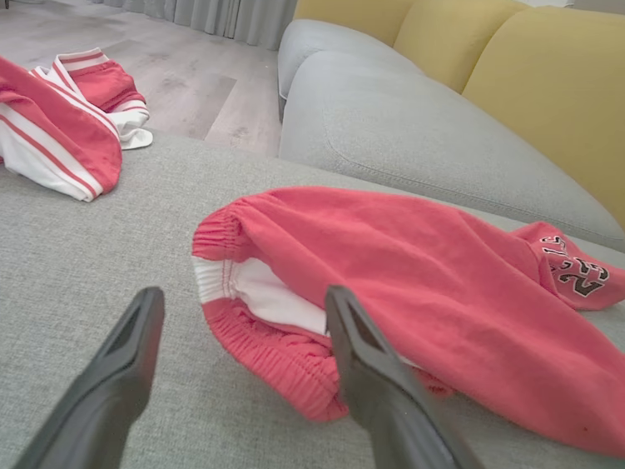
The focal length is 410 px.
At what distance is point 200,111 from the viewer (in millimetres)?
1656

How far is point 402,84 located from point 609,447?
1042 millimetres

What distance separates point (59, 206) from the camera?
242 mm

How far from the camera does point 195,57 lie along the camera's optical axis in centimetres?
247.1

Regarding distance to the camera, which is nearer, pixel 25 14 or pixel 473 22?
pixel 473 22

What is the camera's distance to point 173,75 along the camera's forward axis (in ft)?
6.522

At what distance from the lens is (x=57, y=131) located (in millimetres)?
250

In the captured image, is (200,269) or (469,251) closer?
(200,269)

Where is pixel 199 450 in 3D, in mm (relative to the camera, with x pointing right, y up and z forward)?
(-45, -86, 152)

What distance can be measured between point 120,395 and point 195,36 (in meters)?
3.512

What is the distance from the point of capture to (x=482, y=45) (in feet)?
5.386

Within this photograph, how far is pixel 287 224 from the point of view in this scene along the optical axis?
182 mm

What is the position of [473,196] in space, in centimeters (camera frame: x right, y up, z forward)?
(24.0, 5.6, 66.8)

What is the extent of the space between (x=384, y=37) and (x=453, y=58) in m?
1.088

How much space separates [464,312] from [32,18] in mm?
2941

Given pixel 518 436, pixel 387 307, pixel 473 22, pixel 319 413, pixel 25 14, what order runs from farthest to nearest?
pixel 25 14
pixel 473 22
pixel 518 436
pixel 387 307
pixel 319 413

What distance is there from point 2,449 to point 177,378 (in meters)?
0.072

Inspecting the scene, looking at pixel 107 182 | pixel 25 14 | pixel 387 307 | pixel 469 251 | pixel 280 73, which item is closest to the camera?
pixel 387 307

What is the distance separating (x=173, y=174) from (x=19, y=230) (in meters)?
0.135

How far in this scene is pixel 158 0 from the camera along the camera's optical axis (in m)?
3.261

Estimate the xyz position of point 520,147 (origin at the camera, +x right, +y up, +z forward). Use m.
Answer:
(0.431, 0.181, 0.944)

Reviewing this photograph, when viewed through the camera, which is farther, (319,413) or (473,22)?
(473,22)

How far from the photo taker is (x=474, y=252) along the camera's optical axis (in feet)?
0.794
